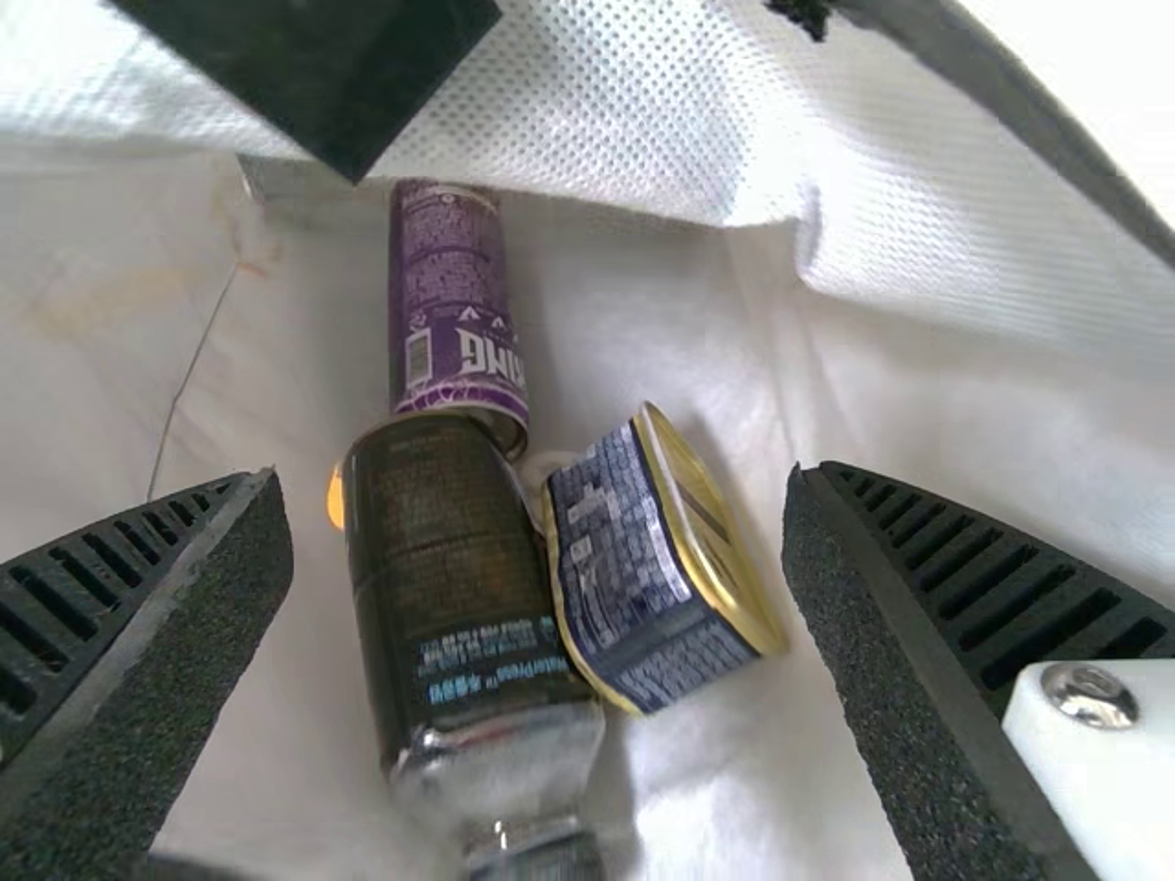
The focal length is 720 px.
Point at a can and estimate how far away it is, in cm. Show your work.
Location: (458, 305)
Opposite edges: (388, 320), (511, 320)
Apparent span = 511 - 388 = 123 px
True span ≈ 5.3 cm
Depth = focal length * true span / apparent span = 720 * 5.3 / 123 = 31.0 cm
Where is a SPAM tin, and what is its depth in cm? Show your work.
Location: (636, 560)
Opposite edges: (585, 456), (703, 684)
Apparent span = sqrt((703 - 585)^2 + (684 - 456)^2) = 257 px
True span ≈ 8.6 cm
Depth = focal length * true span / apparent span = 720 * 8.6 / 257 = 24.1 cm
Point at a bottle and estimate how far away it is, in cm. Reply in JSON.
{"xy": [450, 586], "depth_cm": 21.4}
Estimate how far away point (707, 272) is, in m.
0.373
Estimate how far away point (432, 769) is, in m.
0.188
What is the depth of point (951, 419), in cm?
31.6
